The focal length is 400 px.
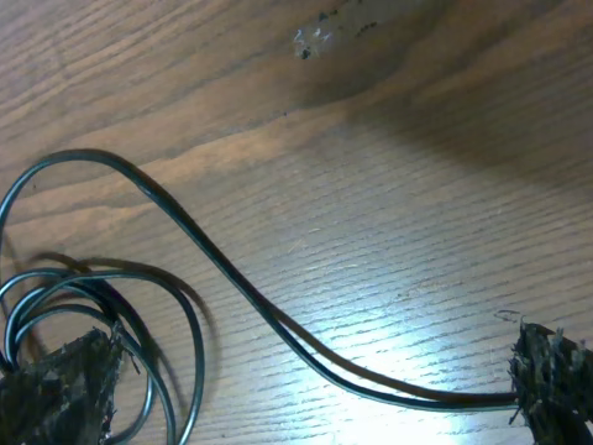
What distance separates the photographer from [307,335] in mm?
198

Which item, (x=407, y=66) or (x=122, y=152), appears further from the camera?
(x=122, y=152)

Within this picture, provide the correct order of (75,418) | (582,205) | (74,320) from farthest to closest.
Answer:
(74,320) → (582,205) → (75,418)

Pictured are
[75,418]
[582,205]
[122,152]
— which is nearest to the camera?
[75,418]

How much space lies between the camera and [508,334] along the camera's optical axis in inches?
6.74

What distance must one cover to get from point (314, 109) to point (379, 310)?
0.099 metres

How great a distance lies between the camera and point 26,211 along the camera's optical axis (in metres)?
0.242

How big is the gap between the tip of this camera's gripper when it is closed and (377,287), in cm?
9.8

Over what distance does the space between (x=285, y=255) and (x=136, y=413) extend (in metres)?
0.135

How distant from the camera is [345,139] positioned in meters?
0.183

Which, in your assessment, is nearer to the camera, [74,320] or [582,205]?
[582,205]

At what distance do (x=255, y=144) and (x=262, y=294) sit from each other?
7.5cm

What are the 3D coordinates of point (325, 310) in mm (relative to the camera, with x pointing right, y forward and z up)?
(14, 194, -43)

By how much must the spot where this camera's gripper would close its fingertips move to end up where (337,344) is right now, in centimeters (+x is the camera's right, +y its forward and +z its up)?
(1.8, 9.9, -2.5)

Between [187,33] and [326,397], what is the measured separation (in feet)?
0.637

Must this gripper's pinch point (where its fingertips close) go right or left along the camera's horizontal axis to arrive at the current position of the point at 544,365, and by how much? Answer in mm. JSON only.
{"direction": "right", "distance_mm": 50}

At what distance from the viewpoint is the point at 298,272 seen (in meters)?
0.196

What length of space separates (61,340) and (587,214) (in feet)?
0.933

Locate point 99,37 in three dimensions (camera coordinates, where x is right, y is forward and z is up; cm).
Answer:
(-10.5, 21.5, 9.9)

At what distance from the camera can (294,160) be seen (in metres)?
0.191

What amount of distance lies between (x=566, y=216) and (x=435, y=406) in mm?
101

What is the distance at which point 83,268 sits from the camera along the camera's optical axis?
0.769ft

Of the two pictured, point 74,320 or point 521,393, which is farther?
point 74,320

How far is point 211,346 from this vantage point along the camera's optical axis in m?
0.215

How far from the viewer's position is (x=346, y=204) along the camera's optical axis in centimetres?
18.6

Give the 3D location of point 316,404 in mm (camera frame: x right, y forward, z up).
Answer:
(10, 201, -92)

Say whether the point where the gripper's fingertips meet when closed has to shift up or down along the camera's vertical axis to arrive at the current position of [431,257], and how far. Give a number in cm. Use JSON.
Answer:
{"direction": "up", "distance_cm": 1.9}
